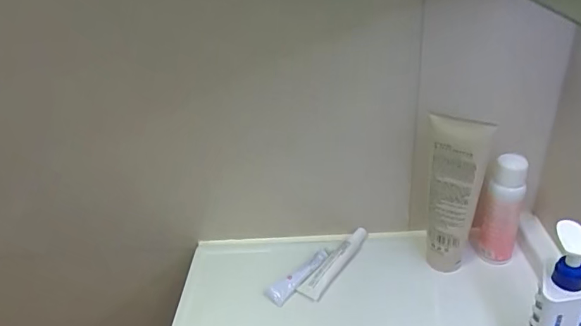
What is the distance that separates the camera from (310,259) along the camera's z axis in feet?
2.07

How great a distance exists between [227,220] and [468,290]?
34.8 centimetres

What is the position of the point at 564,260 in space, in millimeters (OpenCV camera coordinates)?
(260, 93, 421)

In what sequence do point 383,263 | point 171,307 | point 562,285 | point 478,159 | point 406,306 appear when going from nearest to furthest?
point 562,285 < point 478,159 < point 406,306 < point 383,263 < point 171,307

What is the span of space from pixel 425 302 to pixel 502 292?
0.316 feet

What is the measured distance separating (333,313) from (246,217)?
0.629ft

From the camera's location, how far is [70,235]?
2.174 ft

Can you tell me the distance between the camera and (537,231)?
2.129 feet

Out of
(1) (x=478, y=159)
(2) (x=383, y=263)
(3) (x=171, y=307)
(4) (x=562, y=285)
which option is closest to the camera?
(4) (x=562, y=285)

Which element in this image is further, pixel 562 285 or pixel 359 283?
pixel 359 283

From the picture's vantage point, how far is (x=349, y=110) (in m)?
0.51

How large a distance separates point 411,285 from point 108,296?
458mm

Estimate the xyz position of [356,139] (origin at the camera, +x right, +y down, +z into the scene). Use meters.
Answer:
(0.085, -0.030, 0.571)

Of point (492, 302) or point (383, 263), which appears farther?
point (383, 263)

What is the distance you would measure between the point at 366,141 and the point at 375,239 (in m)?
0.17

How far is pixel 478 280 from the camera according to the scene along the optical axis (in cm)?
58.5

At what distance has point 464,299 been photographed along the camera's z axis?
56.8 centimetres

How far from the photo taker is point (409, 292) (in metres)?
0.59

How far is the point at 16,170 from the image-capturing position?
60.8 centimetres

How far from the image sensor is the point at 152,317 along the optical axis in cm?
69.2

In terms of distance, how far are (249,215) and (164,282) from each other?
0.17m

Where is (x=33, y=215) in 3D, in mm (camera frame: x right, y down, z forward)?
(-365, 74, 629)
